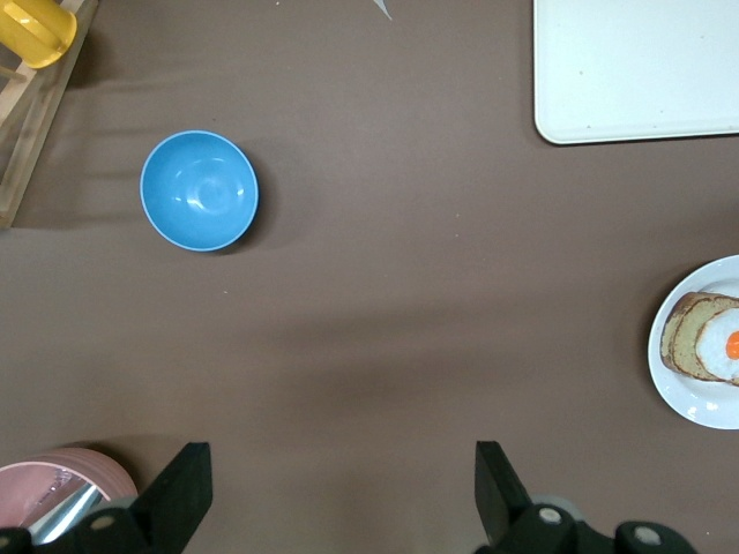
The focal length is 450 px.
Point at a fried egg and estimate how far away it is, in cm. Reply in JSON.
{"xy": [704, 346], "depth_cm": 54.1}
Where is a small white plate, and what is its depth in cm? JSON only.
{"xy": [693, 405], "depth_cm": 56.1}
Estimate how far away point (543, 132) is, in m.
0.54
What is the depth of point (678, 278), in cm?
56.3
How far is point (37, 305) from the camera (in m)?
0.58
